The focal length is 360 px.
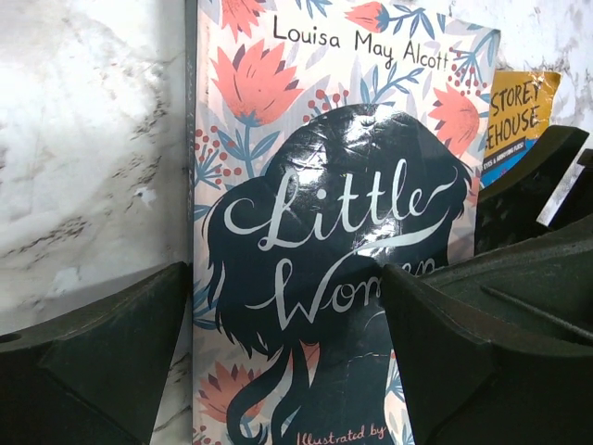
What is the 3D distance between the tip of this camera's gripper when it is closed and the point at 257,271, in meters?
0.017

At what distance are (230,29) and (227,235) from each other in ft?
0.225

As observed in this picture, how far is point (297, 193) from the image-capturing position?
135mm

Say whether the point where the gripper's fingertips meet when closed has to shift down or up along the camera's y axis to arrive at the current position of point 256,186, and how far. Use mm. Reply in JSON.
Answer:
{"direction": "up", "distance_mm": 33}

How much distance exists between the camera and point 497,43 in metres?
0.158

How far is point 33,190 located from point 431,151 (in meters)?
0.148

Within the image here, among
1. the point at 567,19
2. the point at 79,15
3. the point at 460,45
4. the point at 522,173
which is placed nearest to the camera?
the point at 79,15

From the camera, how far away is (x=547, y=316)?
0.455ft

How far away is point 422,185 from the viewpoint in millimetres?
154

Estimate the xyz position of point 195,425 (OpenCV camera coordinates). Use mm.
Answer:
(-40, 76, 139)

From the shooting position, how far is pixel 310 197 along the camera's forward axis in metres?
0.137

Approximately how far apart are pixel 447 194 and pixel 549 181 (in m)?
0.073

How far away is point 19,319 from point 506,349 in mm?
142

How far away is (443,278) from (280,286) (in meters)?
0.064

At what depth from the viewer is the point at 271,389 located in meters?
0.145

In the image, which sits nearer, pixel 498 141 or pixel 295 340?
pixel 295 340

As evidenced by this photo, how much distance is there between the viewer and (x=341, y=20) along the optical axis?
0.131m

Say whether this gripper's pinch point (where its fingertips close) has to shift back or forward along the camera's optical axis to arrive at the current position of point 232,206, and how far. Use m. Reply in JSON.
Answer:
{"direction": "back", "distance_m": 0.021}

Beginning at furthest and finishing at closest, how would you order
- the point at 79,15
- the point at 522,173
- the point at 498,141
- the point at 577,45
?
the point at 577,45 > the point at 498,141 > the point at 522,173 > the point at 79,15

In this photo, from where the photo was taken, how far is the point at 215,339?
0.135m

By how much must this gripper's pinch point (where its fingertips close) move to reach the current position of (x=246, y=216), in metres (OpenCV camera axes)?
(-0.012, -0.023, -0.019)

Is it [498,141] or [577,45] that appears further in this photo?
[577,45]

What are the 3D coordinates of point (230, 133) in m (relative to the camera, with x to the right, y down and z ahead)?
(-0.024, -0.032, 0.124)

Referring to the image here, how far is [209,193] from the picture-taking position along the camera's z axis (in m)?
0.125

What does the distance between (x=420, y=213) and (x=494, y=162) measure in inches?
5.95

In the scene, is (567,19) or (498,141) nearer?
(498,141)

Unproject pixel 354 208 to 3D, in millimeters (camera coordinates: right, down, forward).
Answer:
(22, -7, 144)
